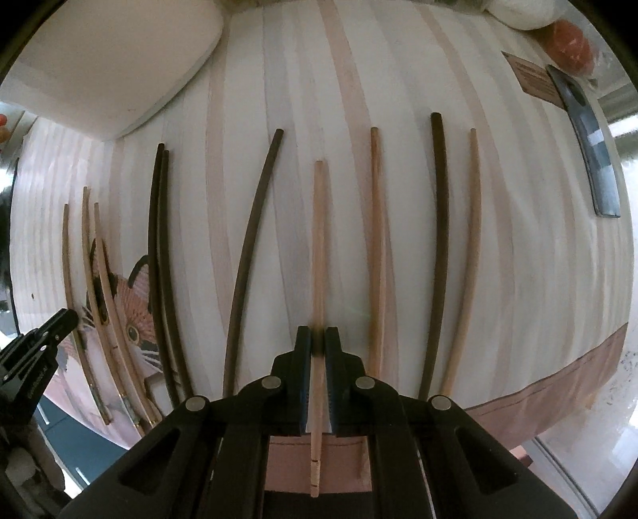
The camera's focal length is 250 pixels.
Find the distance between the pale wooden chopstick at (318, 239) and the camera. About 121mm.
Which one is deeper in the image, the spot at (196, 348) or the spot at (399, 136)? The spot at (196, 348).
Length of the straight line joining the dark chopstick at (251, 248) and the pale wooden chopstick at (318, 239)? About 35mm.
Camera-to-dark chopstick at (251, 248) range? About 125mm.
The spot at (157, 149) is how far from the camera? About 126mm.
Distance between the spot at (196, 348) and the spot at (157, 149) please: About 136mm.
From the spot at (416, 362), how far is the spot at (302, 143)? About 133mm.
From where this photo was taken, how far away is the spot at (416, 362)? About 121mm.
